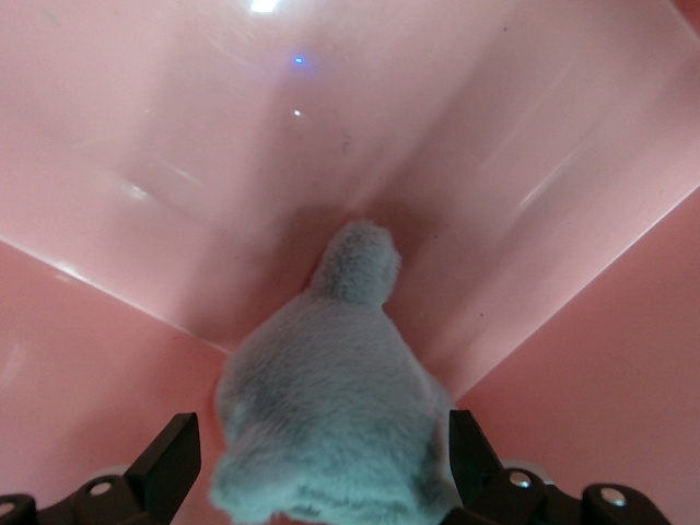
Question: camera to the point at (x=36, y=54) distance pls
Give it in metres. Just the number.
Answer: 0.139

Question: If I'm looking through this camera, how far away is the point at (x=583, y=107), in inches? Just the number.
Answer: 6.3

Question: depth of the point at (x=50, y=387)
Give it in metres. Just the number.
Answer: 0.150

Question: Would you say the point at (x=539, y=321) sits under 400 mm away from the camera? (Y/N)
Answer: Y.

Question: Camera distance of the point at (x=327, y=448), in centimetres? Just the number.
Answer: 12.3

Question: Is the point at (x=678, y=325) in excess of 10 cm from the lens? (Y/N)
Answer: Y.

